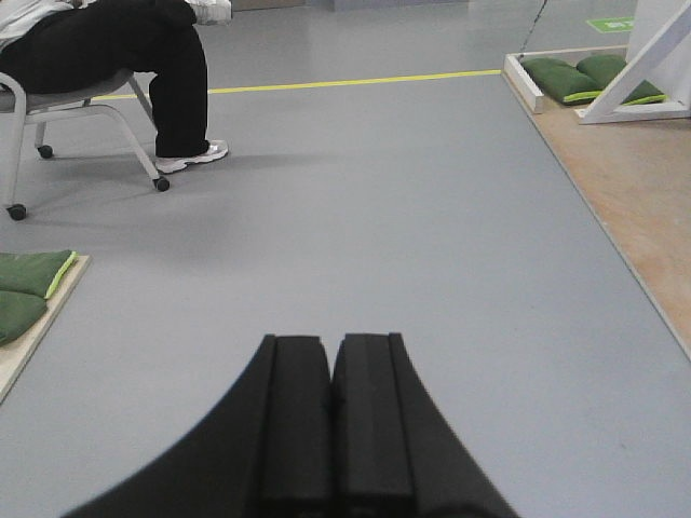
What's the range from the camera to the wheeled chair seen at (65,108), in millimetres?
Approx. 1905 millimetres
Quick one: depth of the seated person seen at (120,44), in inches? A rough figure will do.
Approx. 68 inches
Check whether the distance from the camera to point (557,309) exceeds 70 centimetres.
Yes
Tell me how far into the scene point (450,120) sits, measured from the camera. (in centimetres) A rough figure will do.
Approx. 230 centimetres
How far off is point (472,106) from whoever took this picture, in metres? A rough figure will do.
Approx. 2.40 metres
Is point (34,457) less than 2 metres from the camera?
Yes
